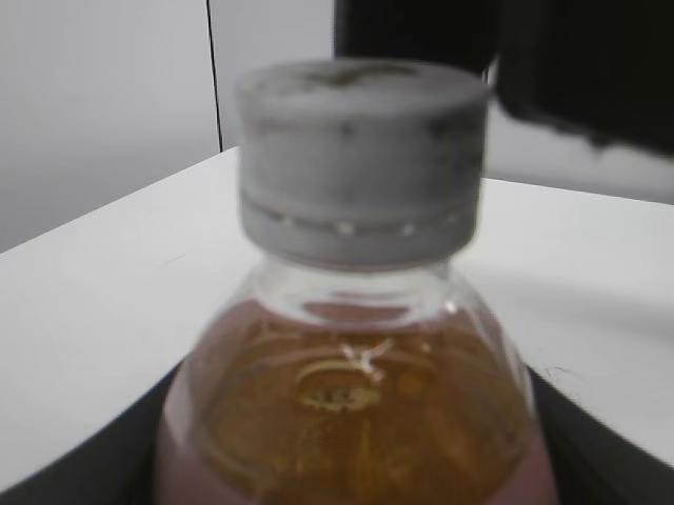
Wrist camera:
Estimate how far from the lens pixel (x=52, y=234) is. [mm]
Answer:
480
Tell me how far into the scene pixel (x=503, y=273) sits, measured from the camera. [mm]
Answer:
432
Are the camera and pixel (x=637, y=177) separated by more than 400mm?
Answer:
Yes
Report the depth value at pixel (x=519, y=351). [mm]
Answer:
342
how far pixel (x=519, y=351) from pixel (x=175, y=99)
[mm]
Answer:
541
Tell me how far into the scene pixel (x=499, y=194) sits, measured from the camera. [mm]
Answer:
586
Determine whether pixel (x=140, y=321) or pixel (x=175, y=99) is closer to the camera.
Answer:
pixel (x=140, y=321)
